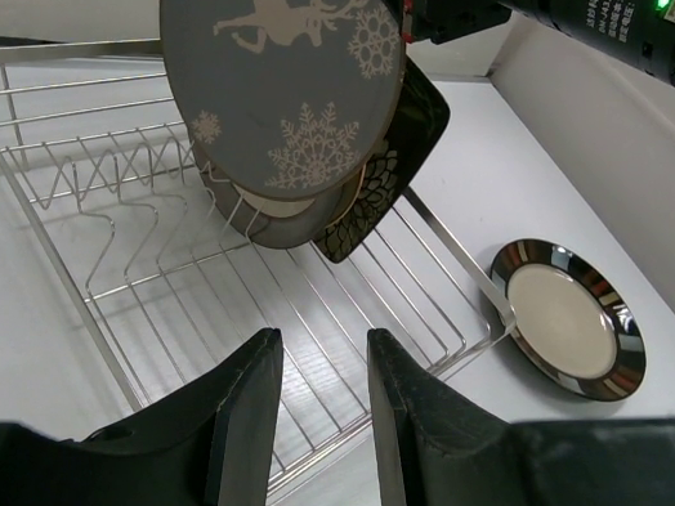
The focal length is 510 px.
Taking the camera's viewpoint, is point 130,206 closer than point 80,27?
Yes

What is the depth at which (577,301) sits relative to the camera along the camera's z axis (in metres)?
0.640

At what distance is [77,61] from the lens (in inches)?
22.98

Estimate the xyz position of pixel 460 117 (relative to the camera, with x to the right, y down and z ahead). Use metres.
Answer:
(0.199, -0.217, 0.823)

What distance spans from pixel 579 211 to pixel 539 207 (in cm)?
8.7

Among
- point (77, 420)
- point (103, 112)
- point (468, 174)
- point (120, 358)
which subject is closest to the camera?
point (77, 420)

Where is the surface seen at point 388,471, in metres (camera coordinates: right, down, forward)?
(0.010, 0.042, 0.093)

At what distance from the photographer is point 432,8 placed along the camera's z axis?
22.0 centimetres

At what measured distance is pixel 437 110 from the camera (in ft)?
1.318

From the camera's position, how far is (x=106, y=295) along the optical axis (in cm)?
42.3

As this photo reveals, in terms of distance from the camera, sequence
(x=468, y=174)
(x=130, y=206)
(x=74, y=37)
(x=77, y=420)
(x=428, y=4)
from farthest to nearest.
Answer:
(x=468, y=174), (x=74, y=37), (x=130, y=206), (x=77, y=420), (x=428, y=4)

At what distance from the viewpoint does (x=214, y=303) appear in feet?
1.502

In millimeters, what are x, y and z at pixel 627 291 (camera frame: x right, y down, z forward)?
(419, 56, 715)

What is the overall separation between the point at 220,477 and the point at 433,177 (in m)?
0.652

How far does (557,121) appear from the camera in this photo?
0.903m

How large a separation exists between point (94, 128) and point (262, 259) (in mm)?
224

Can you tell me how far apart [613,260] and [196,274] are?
0.613 meters

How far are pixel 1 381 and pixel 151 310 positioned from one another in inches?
4.66

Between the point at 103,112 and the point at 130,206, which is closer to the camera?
the point at 130,206

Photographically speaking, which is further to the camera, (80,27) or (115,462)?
(80,27)

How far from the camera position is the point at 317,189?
36.6 centimetres

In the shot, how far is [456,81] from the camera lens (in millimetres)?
897

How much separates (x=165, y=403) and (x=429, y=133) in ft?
1.186
